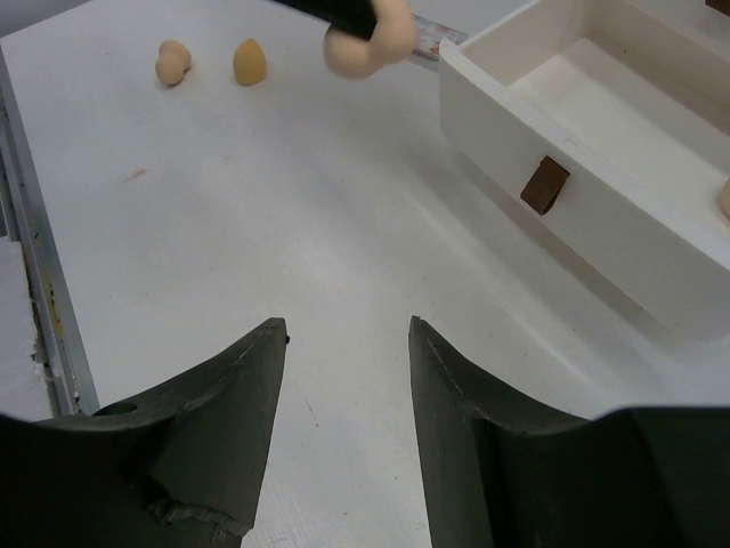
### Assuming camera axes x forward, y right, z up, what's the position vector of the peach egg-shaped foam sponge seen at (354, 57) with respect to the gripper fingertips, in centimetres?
9.7, 0.0, 14.0

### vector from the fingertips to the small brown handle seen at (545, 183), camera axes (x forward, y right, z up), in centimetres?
14.1, 12.4, 8.0

